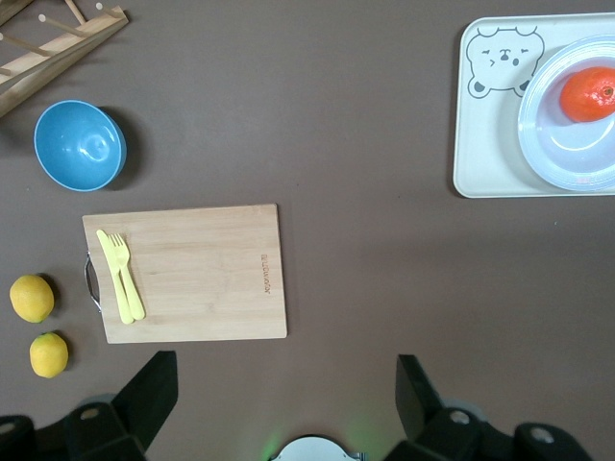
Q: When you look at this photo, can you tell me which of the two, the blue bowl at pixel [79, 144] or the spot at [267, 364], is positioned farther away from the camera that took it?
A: the spot at [267, 364]
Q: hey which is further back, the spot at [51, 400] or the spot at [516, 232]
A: the spot at [51, 400]
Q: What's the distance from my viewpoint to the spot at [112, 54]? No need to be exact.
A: 581 millimetres
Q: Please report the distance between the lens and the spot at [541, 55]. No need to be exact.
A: 560 millimetres
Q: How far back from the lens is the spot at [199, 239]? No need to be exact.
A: 629 millimetres
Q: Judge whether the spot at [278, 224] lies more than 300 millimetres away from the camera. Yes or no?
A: yes
